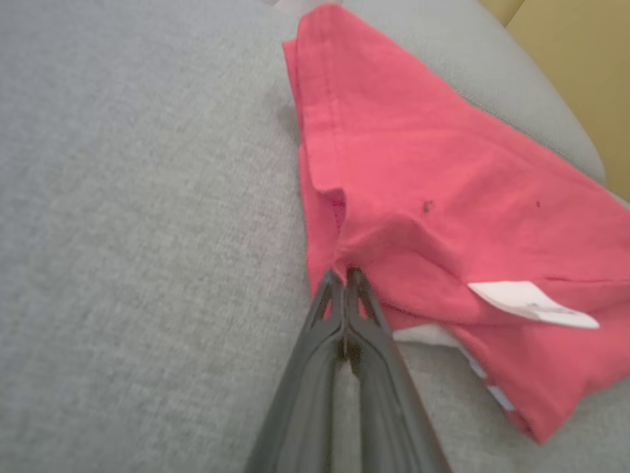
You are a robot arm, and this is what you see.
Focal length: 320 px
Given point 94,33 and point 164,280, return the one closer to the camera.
Point 164,280
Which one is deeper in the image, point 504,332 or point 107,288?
Point 504,332
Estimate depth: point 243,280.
10.7 cm
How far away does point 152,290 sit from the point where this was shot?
9.6 cm
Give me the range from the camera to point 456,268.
11.5 cm
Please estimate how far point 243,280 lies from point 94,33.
15.4 cm
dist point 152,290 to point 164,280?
0.4 cm
